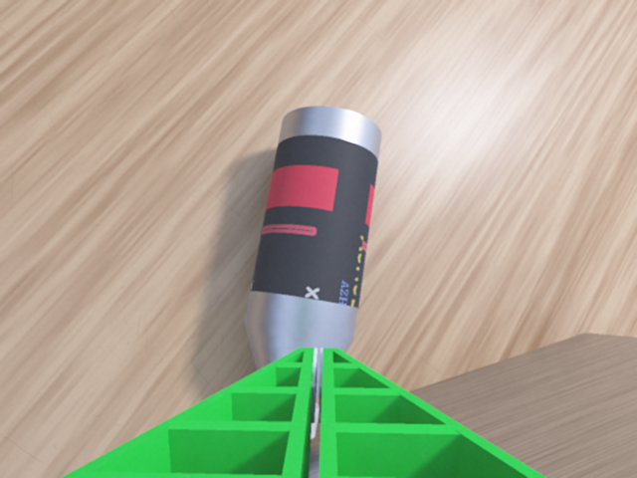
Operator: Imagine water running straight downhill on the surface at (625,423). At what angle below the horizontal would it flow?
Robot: Roughly 90 deg.
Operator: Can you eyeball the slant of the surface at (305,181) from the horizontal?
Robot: Roughly 30 deg.
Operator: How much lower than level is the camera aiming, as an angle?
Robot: Roughly 74 deg.
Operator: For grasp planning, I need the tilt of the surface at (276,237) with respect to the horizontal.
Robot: Roughly 52 deg.
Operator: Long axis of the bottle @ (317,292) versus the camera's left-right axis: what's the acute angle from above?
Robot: Roughly 81 deg.
